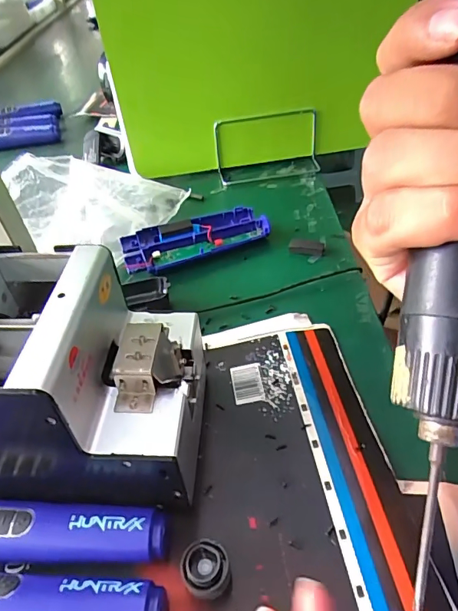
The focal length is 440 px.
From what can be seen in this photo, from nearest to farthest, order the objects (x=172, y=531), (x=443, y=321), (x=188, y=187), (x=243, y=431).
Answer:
(x=443, y=321) < (x=172, y=531) < (x=243, y=431) < (x=188, y=187)

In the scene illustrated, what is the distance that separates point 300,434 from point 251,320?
0.134 metres

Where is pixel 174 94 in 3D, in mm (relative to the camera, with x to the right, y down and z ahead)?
(-63, -244, 510)

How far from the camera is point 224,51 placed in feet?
1.339

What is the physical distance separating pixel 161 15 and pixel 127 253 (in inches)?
9.68

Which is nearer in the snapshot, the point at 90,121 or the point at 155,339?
the point at 155,339

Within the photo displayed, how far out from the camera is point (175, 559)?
295 millimetres

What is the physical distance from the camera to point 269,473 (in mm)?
331

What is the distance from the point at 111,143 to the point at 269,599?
660 mm

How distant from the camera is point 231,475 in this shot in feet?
1.090

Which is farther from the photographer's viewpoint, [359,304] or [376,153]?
[359,304]

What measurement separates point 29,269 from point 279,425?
0.739 feet

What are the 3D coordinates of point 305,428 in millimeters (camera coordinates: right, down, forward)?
(61, 97, 350)

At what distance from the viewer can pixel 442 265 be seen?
13.9cm

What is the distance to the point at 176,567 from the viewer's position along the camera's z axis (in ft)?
0.959

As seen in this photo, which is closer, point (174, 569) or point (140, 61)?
point (174, 569)

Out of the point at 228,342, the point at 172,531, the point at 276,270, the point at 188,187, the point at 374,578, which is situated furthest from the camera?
the point at 188,187

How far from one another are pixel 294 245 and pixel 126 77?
0.265m

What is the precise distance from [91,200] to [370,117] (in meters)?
0.466

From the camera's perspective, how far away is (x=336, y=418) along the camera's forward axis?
354 mm

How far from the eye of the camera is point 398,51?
0.507 feet

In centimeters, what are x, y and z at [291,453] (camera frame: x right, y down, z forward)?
(4.8, 11.3, 34.0)

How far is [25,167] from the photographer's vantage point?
57.0 centimetres
